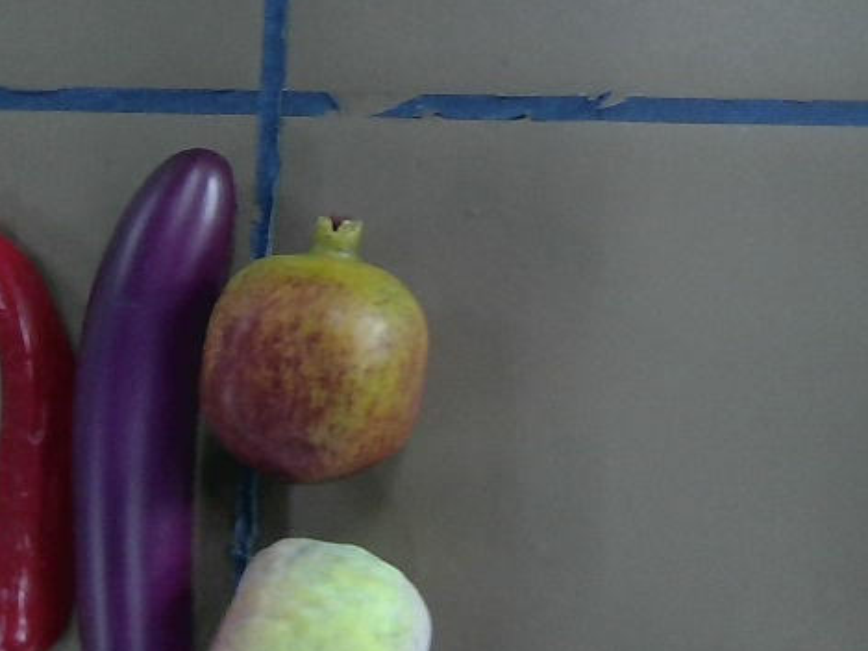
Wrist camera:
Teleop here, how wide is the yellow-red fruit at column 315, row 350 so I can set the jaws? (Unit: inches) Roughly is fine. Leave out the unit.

3

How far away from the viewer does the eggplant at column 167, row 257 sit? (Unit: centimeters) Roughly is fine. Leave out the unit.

30

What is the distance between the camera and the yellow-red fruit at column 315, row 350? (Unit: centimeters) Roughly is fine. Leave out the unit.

26

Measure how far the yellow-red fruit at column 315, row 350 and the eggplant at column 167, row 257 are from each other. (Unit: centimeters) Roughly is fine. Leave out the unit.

8

